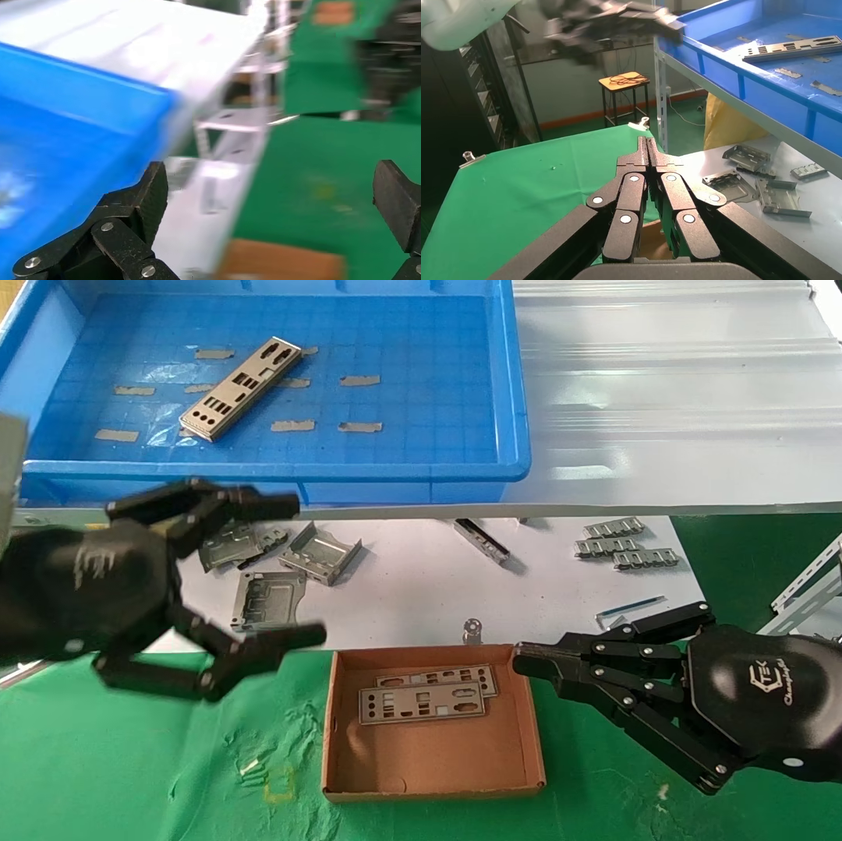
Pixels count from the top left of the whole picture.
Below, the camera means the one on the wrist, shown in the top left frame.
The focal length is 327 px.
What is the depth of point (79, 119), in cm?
41.6
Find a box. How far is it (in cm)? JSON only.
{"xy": [289, 273], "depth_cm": 52.5}
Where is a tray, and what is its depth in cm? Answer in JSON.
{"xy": [19, 183], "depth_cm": 33.3}
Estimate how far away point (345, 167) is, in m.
0.715
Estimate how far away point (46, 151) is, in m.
0.370
